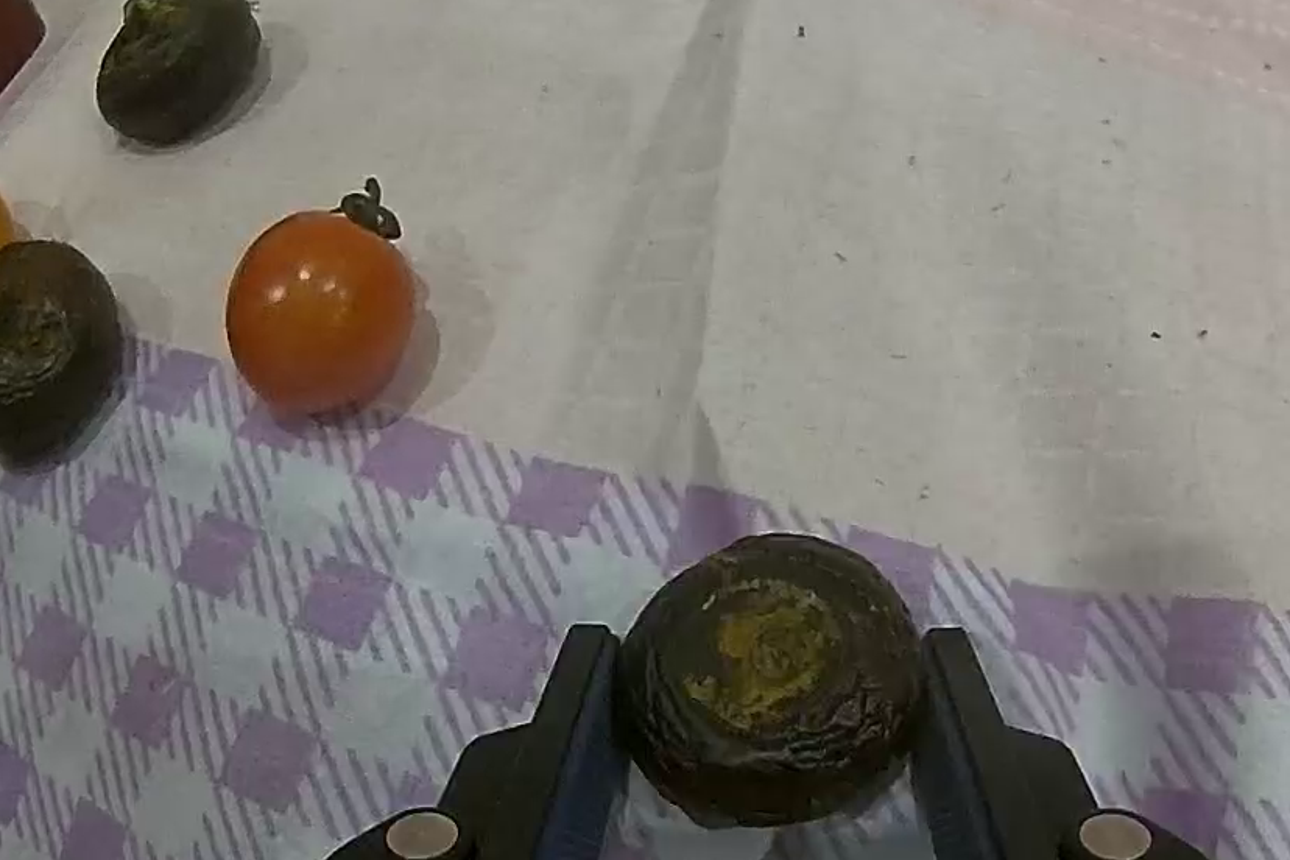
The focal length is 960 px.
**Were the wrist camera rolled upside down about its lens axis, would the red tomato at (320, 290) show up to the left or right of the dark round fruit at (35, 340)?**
Left.

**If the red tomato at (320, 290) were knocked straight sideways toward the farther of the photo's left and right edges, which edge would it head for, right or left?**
Right.

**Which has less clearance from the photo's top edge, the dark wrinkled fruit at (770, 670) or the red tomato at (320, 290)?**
The red tomato.

